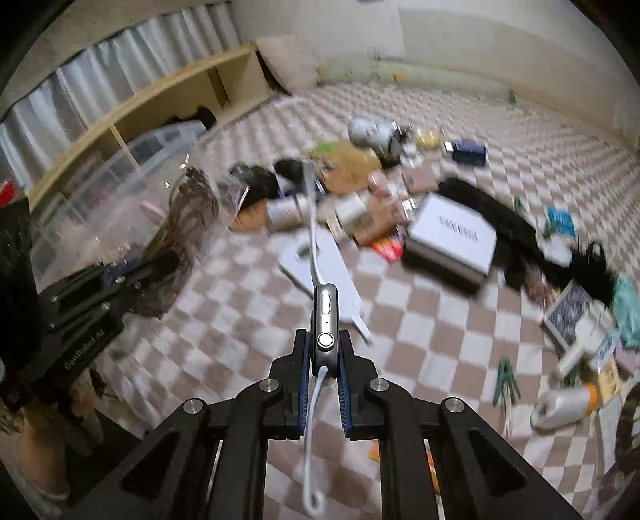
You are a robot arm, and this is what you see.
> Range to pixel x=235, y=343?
29cm from the camera.
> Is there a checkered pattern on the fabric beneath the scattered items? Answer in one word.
Yes
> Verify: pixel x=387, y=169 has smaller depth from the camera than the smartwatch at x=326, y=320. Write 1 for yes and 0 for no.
0
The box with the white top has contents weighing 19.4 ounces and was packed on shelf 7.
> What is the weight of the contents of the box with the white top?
19.4 ounces
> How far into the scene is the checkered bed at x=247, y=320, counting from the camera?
Close to 31cm.
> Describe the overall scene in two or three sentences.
A black two-fingered gripper holds a smartwatch with a white band above a bed with a brown and white checkered cover. Many small items, including bottles, a box and a hair clip, are scattered across the bed. A wooden shelf unit and a shiny grey curtain are on the left.
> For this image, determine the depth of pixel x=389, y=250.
Somewhere near 33cm.
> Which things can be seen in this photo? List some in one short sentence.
There is a smartwatch, a white-topped box, a green claw clip, a clear plastic container, a pillow and many small bottles.
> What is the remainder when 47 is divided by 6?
The remainder is 5
